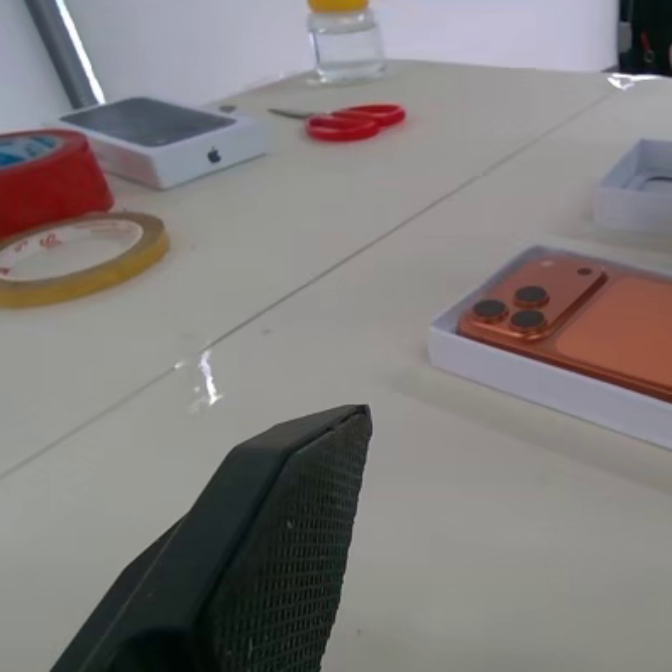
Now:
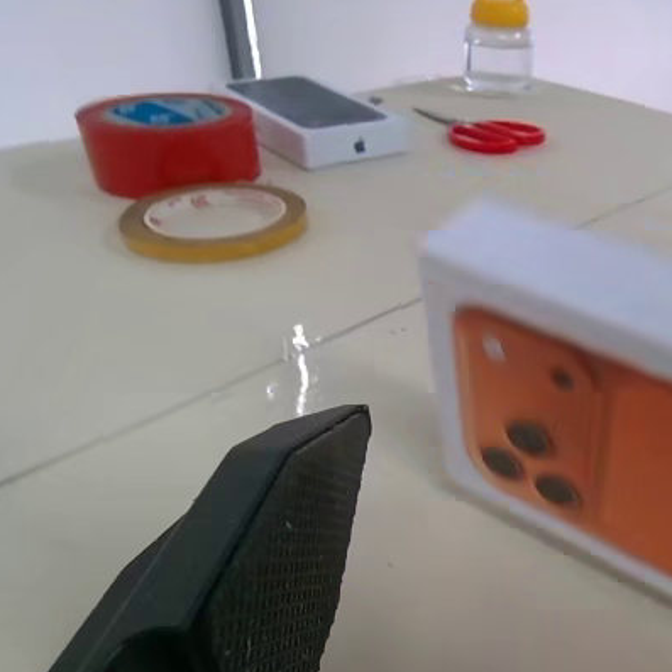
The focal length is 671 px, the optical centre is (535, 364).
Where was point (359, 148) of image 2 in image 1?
[214, 157]
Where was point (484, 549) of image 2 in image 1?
[383, 513]
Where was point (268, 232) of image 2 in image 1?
[127, 258]
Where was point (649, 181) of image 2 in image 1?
[514, 138]
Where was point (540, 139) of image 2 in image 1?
[401, 117]
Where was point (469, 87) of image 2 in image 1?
[323, 78]
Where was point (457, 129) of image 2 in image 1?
[314, 122]
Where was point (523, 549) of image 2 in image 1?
[421, 505]
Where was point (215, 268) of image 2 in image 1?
[76, 304]
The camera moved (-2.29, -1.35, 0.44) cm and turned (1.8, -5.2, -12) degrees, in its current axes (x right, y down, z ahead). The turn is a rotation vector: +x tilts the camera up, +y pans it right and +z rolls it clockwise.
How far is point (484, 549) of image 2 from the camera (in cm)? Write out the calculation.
Same point in image 1: (383, 513)
Lens distortion: small
With the camera's turn undone = (383, 513) rotated by (-1.8, 5.2, 12) degrees = (415, 504)
Disparity in x = 415 - 484 = -69 px
Pixels from centre = 415 - 535 = -120 px
Depth = (focal length · move right - pixels from centre · move ahead) / disparity = (671 · (-2.29) - (-120) · 0.44) / (-69) = (-1536.59 - (-52.8)) / (-69) = -1483.79 / (-69) = 21.5 cm
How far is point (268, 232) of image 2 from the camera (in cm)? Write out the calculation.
Same point in image 1: (127, 258)
Lens distortion: too large to triangulate
Depth by eye ≈ 38.9 cm
